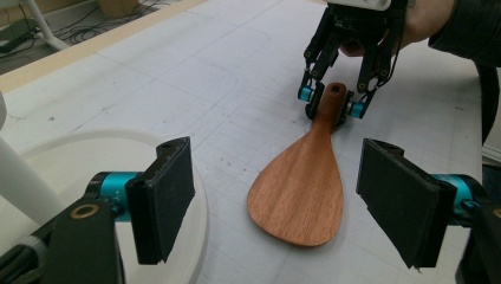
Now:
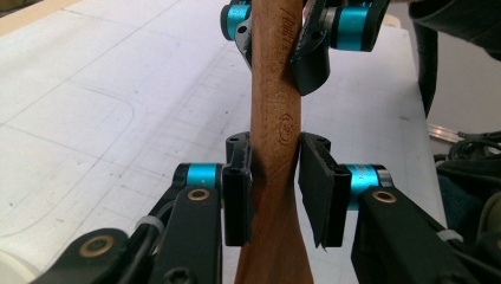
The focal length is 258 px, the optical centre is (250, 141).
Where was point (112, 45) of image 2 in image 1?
[221, 36]
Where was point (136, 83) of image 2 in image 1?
[238, 62]
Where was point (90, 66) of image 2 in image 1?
[206, 49]
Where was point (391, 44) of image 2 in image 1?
hidden
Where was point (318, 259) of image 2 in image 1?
hidden
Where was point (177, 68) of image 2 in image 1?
[268, 54]
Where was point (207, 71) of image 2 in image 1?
[290, 59]
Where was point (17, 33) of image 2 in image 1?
[158, 25]
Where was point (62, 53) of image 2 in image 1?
[187, 39]
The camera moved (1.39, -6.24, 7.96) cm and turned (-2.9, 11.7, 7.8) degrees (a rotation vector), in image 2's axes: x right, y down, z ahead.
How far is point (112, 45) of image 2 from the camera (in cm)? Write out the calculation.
Same point in image 1: (221, 36)
Lens distortion: small
Corrected for the turn = (221, 36) rotated by (2.9, -11.7, -7.8) degrees = (148, 24)
Shift in x = 148 − 112 = 36 px
Pixels from centre = 148 − 250 = -102 px
Depth = (focal length × move right − pixels from centre × move ahead) / shift = (258 × 1.39 − (-102) × 7.96) / 36 = (358.62 − (-811.92)) / 36 = 1170.54 / 36 = 32.5 cm
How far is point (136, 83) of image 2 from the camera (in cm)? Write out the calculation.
Same point in image 1: (238, 62)
Lens distortion: small
Corrected for the turn = (238, 62) rotated by (2.9, -11.7, -7.8) degrees = (171, 51)
Shift in x = 171 − 136 = 35 px
Pixels from centre = 171 − 250 = -79 px
Depth = (focal length × move right − pixels from centre × move ahead) / shift = (258 × 1.39 − (-79) × 7.96) / 35 = (358.62 − (-628.84)) / 35 = 987.46 / 35 = 28.2 cm
